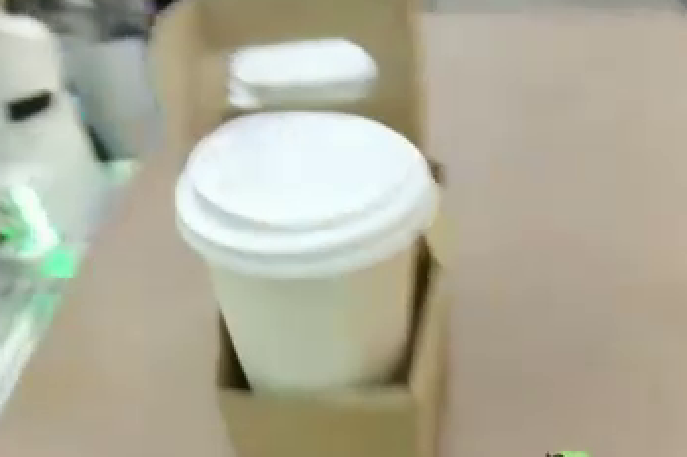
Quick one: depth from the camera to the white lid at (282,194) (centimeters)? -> 23.3
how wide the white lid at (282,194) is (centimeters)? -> 8.9
